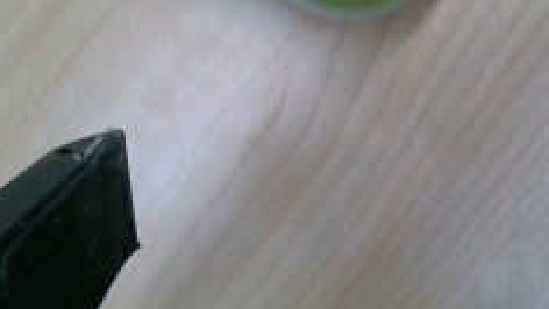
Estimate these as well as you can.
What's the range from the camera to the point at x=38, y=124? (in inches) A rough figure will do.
Seen from the camera, the point at x=38, y=124 lies at a depth of 6 in.

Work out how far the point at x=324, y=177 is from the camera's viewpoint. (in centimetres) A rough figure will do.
The camera sees the point at x=324, y=177 at a depth of 15 cm.

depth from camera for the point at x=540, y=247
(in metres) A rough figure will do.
The point at x=540, y=247 appears at a camera distance of 0.15 m.

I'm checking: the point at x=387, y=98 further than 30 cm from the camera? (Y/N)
N

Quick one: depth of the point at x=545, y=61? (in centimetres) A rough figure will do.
The point at x=545, y=61 appears at a camera distance of 14 cm.

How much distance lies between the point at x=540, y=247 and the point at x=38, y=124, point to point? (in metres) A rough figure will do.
The real-world distance between the point at x=540, y=247 and the point at x=38, y=124 is approximately 0.16 m.

